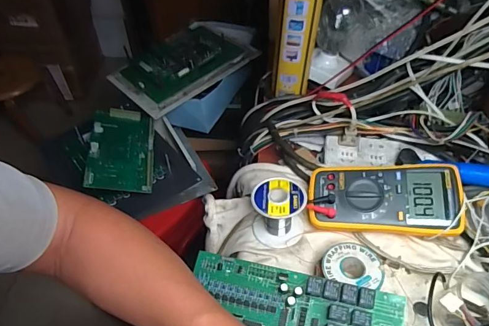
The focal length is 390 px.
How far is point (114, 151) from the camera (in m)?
0.739
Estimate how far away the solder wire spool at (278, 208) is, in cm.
48.5
